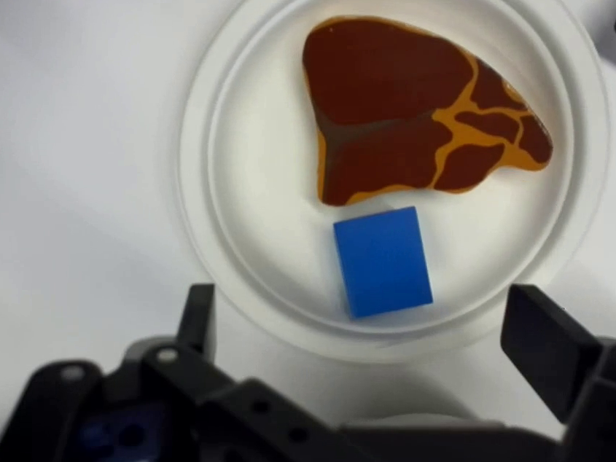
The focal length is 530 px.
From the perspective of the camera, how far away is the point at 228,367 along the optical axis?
0.23 meters

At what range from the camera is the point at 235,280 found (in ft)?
0.71

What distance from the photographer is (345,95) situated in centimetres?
20.5

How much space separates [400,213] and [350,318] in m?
0.05

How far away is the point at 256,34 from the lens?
0.648ft

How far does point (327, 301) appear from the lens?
22.4 centimetres

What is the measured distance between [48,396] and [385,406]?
17.1 cm

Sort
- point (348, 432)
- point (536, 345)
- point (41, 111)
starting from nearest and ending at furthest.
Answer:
point (348, 432)
point (536, 345)
point (41, 111)

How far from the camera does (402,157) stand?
207mm

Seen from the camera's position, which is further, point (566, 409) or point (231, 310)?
point (231, 310)

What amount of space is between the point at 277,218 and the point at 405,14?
0.09m

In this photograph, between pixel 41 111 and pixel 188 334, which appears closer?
pixel 188 334

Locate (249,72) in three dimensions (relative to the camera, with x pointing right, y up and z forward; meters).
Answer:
(-0.022, 0.060, 0.203)

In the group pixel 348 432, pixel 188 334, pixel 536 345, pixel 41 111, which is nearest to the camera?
pixel 348 432

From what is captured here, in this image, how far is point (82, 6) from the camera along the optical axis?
0.636 feet

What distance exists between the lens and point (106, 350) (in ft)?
0.74

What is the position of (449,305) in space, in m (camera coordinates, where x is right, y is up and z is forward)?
(0.057, -0.031, 0.225)

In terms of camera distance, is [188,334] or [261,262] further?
[261,262]

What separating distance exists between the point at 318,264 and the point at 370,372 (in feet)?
0.18

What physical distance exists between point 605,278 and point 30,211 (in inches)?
9.31

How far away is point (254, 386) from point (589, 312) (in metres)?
0.19

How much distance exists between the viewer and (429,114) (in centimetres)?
20.6

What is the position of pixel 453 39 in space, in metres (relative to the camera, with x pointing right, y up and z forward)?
(0.054, 0.072, 0.209)
